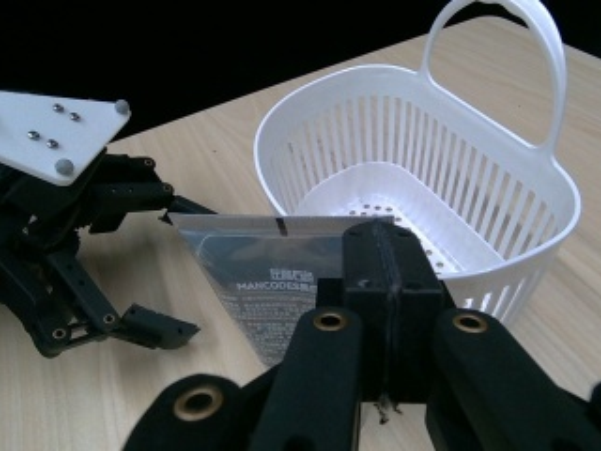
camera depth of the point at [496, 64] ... 0.418 m
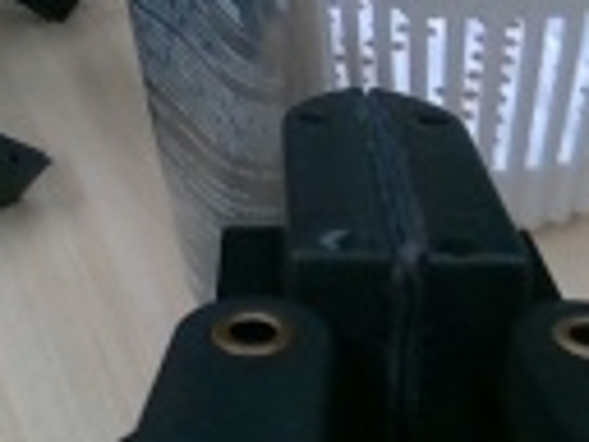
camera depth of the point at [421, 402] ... 0.081 m
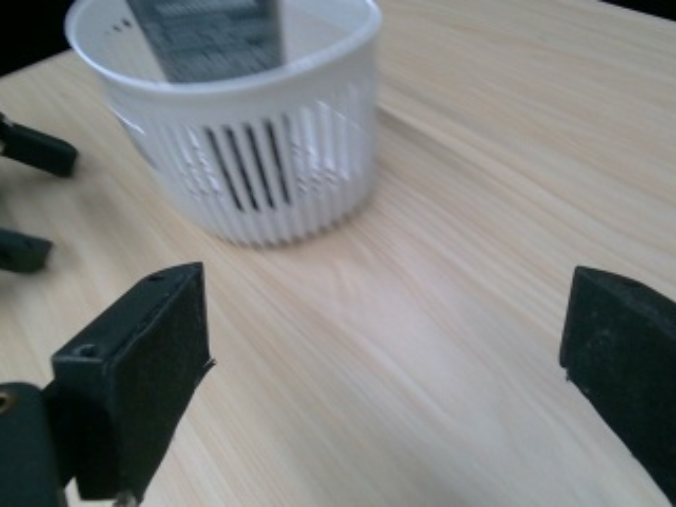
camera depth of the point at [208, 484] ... 0.179 m
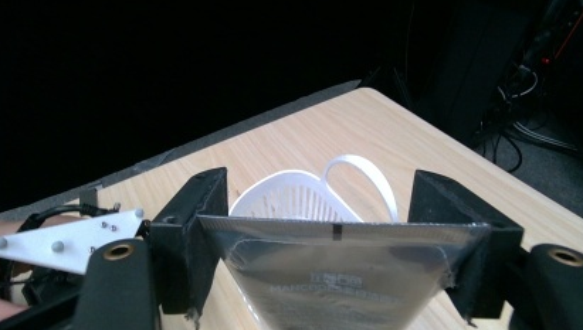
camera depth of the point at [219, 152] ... 0.476 m
